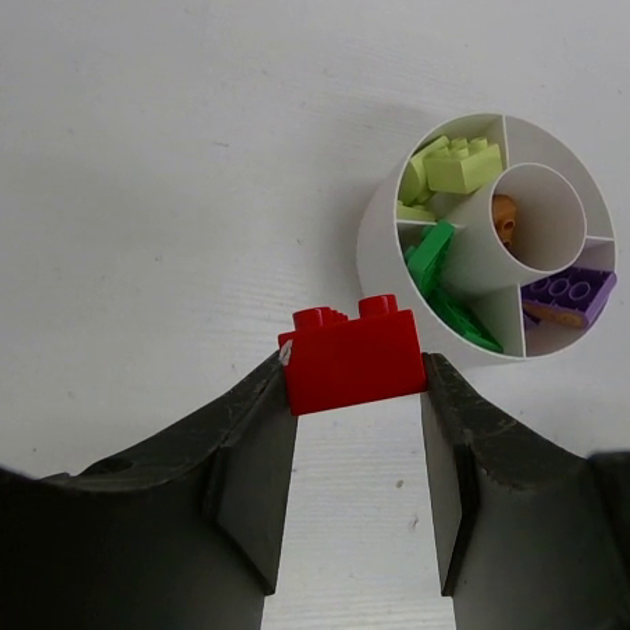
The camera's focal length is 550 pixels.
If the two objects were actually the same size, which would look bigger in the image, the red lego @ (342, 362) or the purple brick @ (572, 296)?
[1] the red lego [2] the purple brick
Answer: 1
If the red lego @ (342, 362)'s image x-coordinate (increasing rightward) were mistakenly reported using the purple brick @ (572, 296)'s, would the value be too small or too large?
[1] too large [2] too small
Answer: 1
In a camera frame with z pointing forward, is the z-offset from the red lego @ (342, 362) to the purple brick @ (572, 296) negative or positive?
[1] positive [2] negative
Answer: 1
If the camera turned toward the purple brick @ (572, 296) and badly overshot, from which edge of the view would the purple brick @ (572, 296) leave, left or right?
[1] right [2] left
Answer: 2
